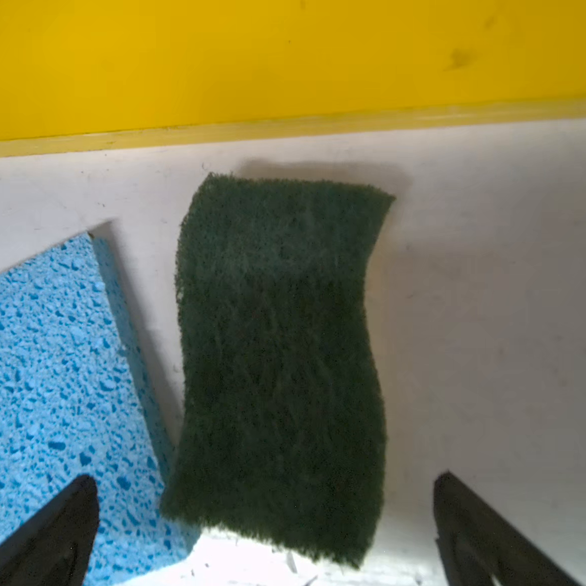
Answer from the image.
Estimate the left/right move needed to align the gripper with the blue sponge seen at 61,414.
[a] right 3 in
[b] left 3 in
b
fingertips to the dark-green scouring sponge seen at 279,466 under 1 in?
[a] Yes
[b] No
a
